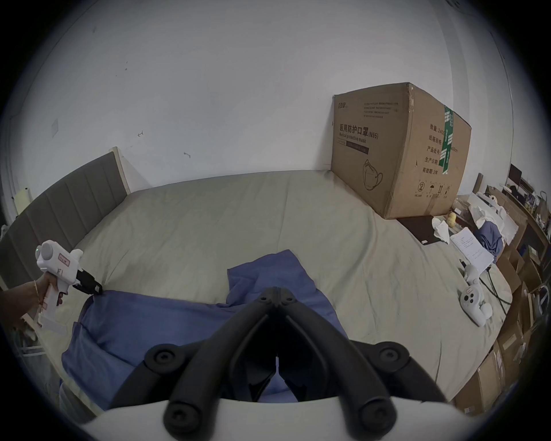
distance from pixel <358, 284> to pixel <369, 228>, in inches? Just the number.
9.2
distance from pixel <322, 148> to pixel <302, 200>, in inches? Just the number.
20.7
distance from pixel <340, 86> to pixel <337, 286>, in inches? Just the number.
41.9
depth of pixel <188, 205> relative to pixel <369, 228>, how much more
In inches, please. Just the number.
6.7
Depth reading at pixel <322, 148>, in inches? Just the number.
37.3
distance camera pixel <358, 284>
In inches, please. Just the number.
12.1
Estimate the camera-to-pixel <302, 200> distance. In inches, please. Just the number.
25.2
